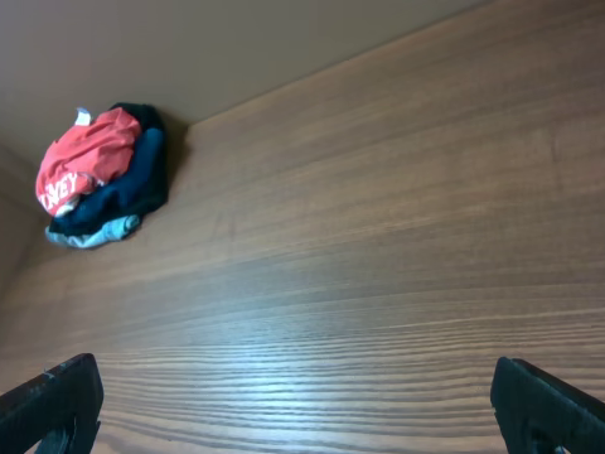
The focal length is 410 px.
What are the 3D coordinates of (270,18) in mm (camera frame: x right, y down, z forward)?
(-53, -346, 676)

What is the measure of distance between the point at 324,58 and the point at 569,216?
0.499 metres

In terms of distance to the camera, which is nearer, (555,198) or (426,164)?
(555,198)

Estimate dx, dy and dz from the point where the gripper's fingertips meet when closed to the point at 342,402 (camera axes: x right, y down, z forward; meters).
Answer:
(0.040, 0.145, 0.321)

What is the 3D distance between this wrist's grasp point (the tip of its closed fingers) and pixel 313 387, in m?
0.373

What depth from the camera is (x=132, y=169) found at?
766 millimetres

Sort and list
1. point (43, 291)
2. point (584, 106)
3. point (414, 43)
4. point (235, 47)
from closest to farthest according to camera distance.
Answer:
point (584, 106)
point (414, 43)
point (235, 47)
point (43, 291)

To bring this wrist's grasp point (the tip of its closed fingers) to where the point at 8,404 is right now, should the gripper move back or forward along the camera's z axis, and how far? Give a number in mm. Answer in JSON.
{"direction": "back", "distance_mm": 27}

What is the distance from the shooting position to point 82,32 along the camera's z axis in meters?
0.720

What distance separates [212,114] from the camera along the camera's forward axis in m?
0.868

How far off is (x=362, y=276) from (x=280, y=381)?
15.2 cm

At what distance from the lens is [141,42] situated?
730mm

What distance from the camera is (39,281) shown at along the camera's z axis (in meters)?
0.873

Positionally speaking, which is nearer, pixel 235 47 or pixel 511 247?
pixel 511 247

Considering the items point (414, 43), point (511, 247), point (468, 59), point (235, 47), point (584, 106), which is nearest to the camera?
point (511, 247)

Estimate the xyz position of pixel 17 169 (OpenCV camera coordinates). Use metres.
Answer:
(-0.729, -0.146, 1.038)

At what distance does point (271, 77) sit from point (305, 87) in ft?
0.249

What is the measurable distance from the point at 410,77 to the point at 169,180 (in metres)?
0.495

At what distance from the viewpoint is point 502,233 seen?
424 mm

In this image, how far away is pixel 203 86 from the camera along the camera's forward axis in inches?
31.76

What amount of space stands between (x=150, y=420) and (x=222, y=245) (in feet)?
0.848

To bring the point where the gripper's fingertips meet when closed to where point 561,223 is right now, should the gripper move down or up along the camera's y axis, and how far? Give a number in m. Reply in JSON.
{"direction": "up", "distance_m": 0.038}

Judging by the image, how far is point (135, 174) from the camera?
766mm

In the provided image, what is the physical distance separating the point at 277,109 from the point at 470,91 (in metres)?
0.348

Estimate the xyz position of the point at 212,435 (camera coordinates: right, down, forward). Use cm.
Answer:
(-10.4, 24.1, 47.1)

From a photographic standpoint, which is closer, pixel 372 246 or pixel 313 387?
pixel 313 387

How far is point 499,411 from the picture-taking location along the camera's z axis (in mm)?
94
